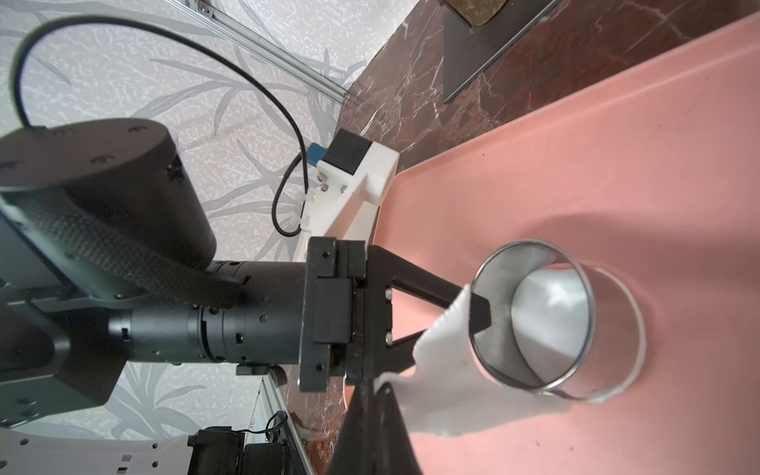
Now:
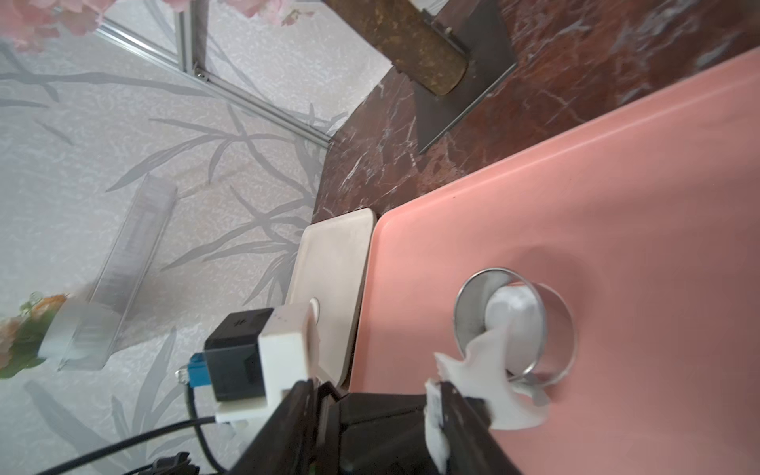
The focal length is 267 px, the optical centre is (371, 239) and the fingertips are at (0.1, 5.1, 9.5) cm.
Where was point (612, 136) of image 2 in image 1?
[742, 56]
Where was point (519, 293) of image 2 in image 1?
[562, 279]
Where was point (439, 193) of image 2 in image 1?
[464, 149]
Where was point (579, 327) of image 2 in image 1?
[649, 328]
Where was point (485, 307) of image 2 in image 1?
[513, 293]
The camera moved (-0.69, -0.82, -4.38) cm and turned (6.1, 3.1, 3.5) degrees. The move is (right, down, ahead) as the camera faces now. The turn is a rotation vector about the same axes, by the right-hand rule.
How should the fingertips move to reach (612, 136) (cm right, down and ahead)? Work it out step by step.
Same point in image 1: (742, 56)
Lens distortion: small
With the camera's turn undone = (742, 56) rotated by (-6.1, -3.1, -3.5) degrees = (672, 87)
Disparity in x = 672 - 612 = 60 px
Pixels from centre = 672 - 371 = 301 px
Depth = (focal length · move right - pixels from centre · move ahead) / disparity = (267 · (-0.69) - 301 · (-4.38)) / 60 = (-184.23 - (-1318.38)) / 60 = 1134.15 / 60 = 18.9 cm
Right of the camera ≈ 17.1 cm
Down from the camera ≈ -6.8 cm
Offset = (right, down, depth) - fingertips = (17.1, -6.8, 18.9) - (0.1, 5.1, 9.5) = (17.0, -11.9, 9.4) cm
Is that point where the fingertips would close? no
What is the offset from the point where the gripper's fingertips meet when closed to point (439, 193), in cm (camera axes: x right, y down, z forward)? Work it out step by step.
Same point in image 1: (464, 149)
Lens distortion: small, but non-square pixels can throw off triangulation
Estimated depth ≈ 30.6 cm
Right of the camera ≈ 7.8 cm
Down from the camera ≈ -4.9 cm
Offset = (right, down, depth) - fingertips = (7.8, -4.9, 30.6) - (0.1, 5.1, 9.5) = (7.7, -10.0, 21.1) cm
Is that point where the fingertips would close? no
